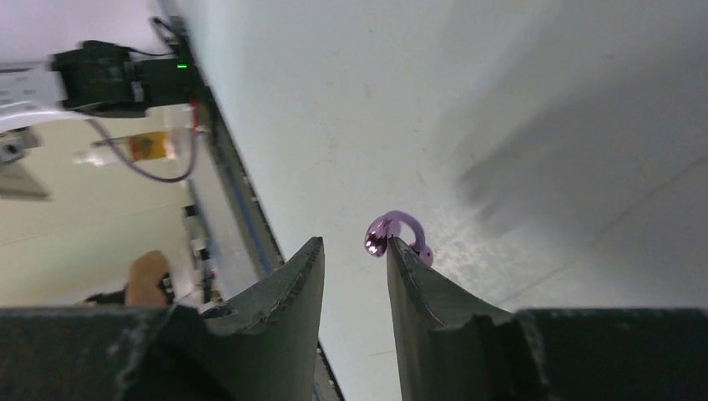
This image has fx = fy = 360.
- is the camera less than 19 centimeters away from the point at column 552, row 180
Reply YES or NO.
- YES
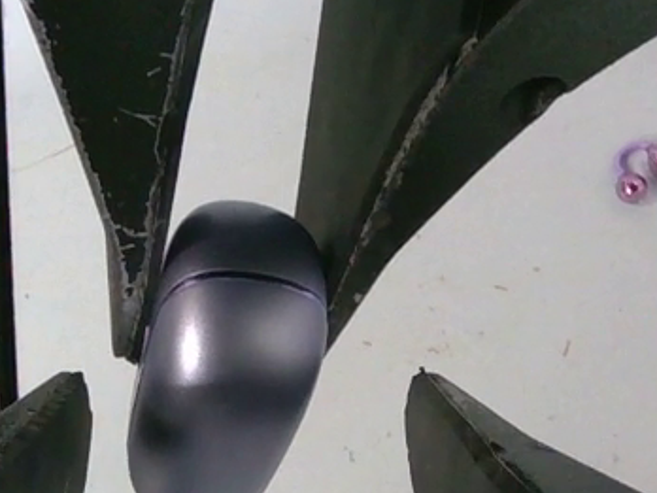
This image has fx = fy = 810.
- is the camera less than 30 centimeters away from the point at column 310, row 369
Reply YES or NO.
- YES
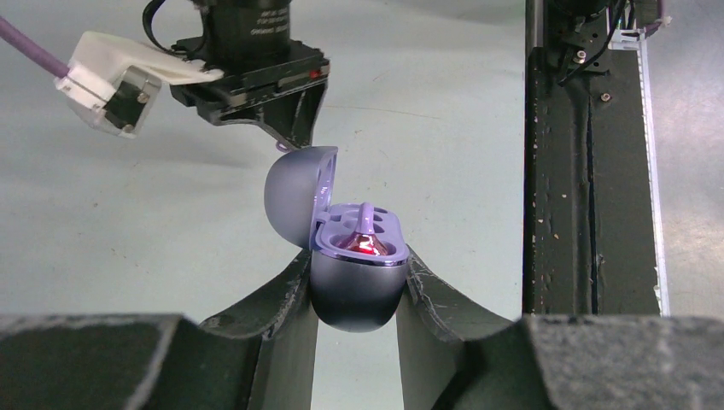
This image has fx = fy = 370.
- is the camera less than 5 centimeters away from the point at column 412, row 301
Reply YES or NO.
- NO
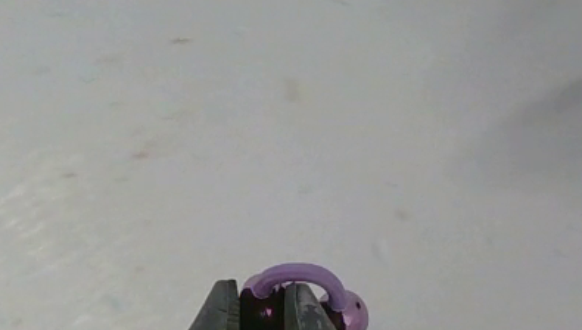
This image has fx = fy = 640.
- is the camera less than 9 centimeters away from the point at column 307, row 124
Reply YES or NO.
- NO
